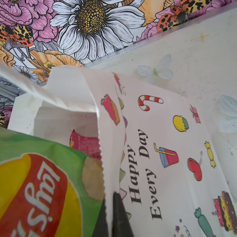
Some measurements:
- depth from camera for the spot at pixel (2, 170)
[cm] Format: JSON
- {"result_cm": 6.9}
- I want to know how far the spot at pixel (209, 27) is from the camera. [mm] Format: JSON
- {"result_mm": 394}
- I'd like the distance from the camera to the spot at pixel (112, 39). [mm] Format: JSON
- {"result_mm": 494}
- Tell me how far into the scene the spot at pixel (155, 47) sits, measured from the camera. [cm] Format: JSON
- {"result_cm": 44.7}
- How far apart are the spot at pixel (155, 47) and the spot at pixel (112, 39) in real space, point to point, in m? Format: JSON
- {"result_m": 0.159}
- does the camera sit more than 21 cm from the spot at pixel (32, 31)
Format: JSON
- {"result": true}
